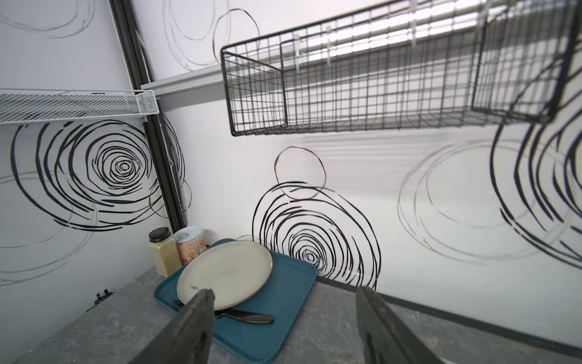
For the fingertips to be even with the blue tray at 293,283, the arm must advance 23.0 centimeters.
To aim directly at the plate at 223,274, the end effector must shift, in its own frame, down.
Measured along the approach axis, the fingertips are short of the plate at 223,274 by 26.2 centimeters.
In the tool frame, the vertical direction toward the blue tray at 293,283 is down.
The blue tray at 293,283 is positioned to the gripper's right.
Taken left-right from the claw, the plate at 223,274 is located 14.1 centimeters to the left.
